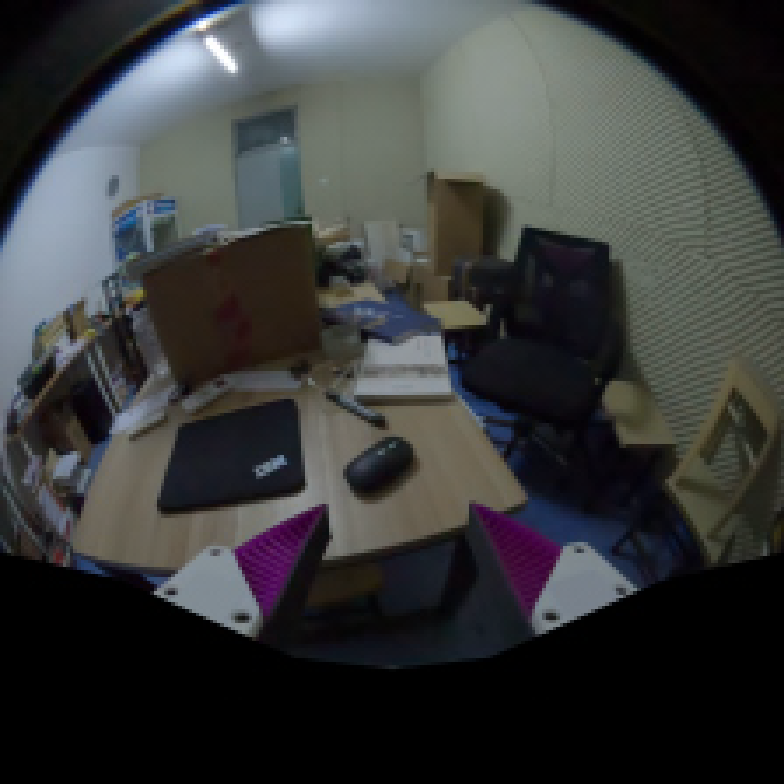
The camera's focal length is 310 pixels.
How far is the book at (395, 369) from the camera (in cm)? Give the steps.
Real span ≈ 17.7 cm
Edge pixels: (357, 372), (447, 366)
Span in pixels = sqrt((447 - 357)^2 + (372 - 366)^2) = 90 px
Distance = focal length * real span / span in pixels = 310 * 17.7 / 90 = 61.0 cm
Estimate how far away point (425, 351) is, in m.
0.646
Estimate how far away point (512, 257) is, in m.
1.850
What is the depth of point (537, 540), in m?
0.108
